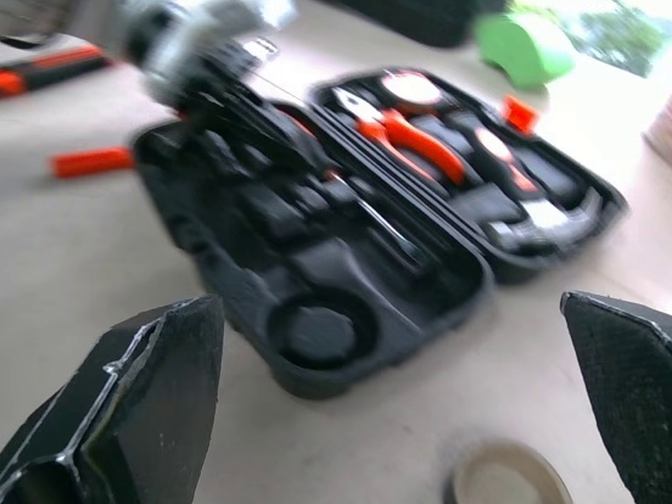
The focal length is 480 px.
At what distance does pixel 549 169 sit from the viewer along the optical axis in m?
0.337

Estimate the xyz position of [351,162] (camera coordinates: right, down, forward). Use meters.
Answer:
(0.010, -0.059, 0.324)

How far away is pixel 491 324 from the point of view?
27.0 cm

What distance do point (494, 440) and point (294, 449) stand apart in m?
0.094

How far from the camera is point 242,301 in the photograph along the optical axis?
23.9 centimetres

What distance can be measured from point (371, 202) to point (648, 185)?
0.244m

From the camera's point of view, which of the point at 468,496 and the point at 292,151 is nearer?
the point at 468,496

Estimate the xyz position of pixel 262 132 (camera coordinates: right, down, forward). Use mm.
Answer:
(-45, -74, 300)

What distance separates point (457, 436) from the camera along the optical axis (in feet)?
0.736

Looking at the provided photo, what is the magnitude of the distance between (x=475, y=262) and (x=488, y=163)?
9.4cm

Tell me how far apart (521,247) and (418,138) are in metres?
0.108

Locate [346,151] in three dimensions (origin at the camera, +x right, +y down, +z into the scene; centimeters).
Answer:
(0.7, -6.7, 32.6)

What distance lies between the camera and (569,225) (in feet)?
0.970

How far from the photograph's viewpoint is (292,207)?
290 millimetres

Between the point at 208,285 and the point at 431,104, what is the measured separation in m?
0.230

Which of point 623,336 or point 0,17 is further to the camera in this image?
point 0,17

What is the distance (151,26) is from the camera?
0.282 meters

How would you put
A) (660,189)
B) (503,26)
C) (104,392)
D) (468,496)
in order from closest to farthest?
(104,392) < (468,496) < (660,189) < (503,26)

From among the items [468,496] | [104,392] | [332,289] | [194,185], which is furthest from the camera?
[194,185]

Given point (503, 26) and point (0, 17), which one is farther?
point (503, 26)

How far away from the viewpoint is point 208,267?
0.820 ft

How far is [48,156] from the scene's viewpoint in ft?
1.127

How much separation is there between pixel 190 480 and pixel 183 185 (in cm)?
25.6
